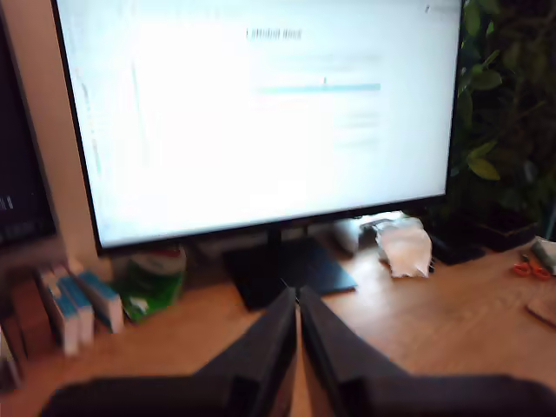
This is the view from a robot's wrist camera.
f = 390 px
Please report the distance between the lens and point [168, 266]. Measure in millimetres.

About 586 millimetres from the camera.

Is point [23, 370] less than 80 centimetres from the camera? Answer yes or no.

yes

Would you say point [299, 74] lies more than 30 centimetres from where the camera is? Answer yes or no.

yes

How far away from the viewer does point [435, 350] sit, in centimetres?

Roughly 50.0 centimetres from the viewpoint.

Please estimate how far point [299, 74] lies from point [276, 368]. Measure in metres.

My estimate is 0.479 metres.

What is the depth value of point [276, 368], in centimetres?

9.0 centimetres or so.

